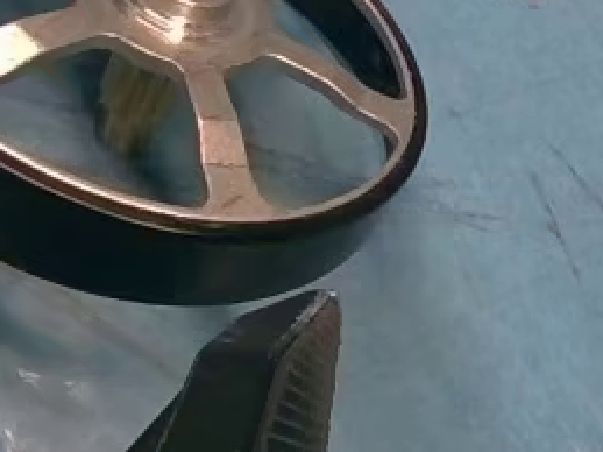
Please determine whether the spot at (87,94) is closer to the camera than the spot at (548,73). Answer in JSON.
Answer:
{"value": true}
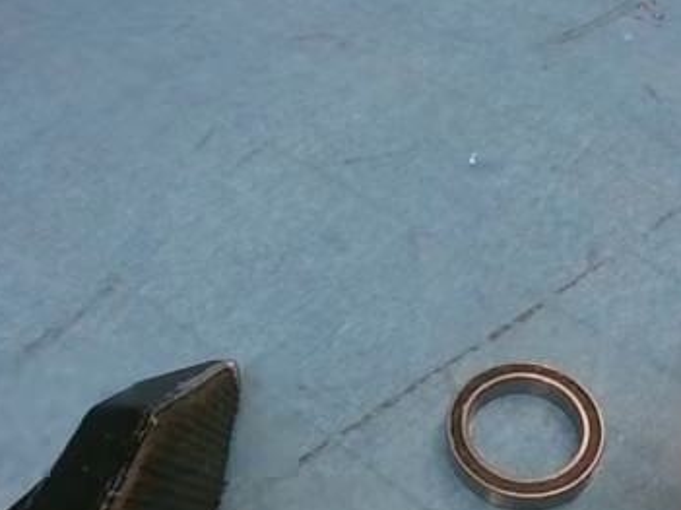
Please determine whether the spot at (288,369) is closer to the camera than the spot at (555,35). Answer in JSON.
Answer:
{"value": true}
